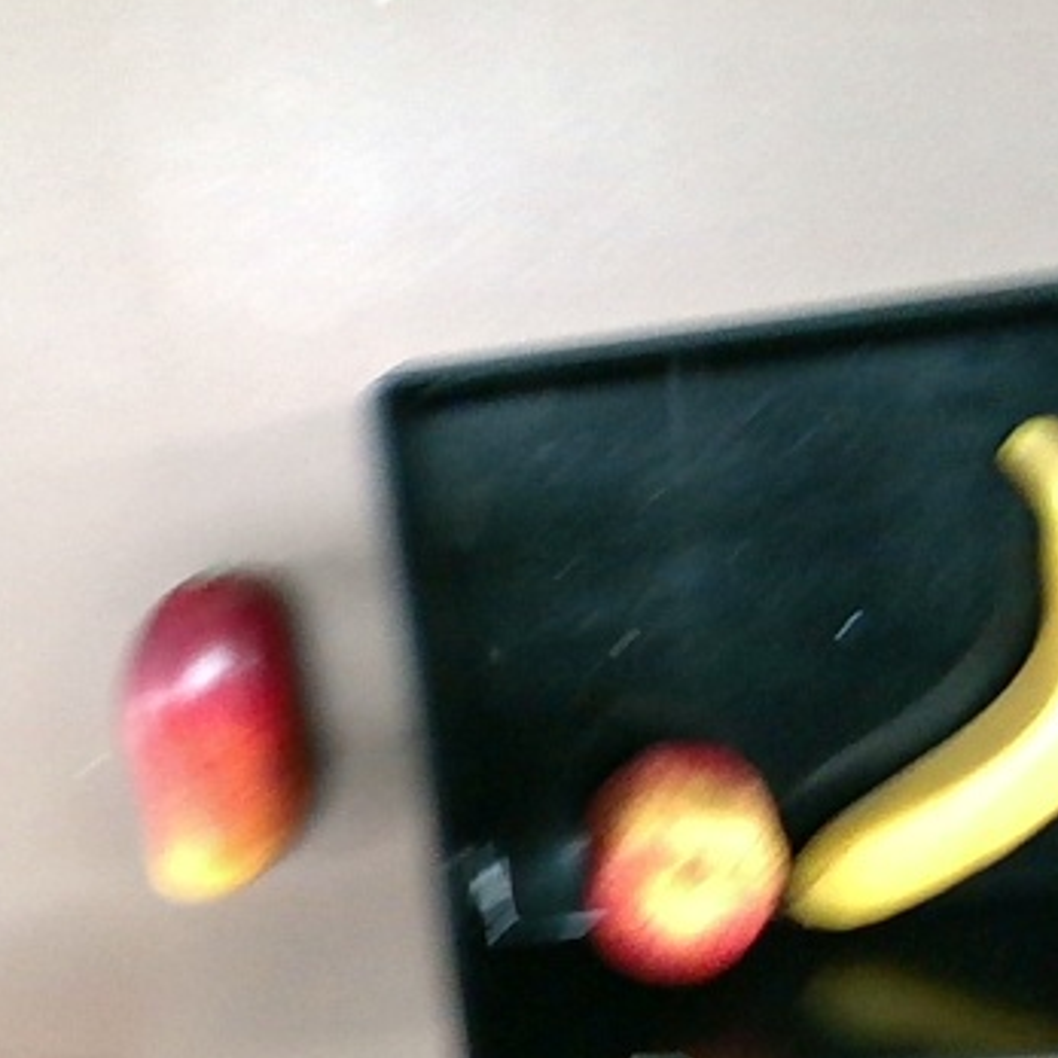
Would a rightward swipe starting at the apple, as seen by the camera, head toward the banana? Answer: yes
Which image half, right or left, should the arm drop a lid in so it shares a side with the banana? Answer: right
Relative to the apple, is steering to the left a move toward or away from it? Answer: away from
